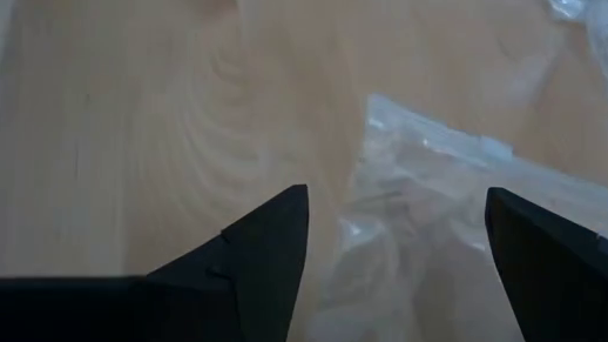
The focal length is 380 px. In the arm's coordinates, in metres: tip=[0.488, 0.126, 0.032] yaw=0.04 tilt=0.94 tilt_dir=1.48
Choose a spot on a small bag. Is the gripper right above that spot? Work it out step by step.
Small bag: at (424, 218)
Spot straight below the gripper: (371, 237)
Gap right in the image ≈ 0.019 m
Gap up in the image ≈ 0.009 m
Image right, in the arm's axes = (cos(yaw), sin(yaw)) = (cos(0.04), sin(0.04)) = (0.999, 0.040)
Image up, in the arm's axes = (-sin(yaw), cos(yaw)) = (-0.040, 0.999)
Move = gap right × image right + gap up × image up = 0.019 × (0.999, 0.040) + 0.009 × (-0.040, 0.999) = (0.019, 0.010) m
New position = tip + move = (0.488, 0.126) + (0.019, 0.010) = (0.507, 0.136) m
Distance to move = √(0.019² + 0.010²) = 0.021 m
Lined up (within 0.02 m)? 0.021 ≥ 0.02, so no
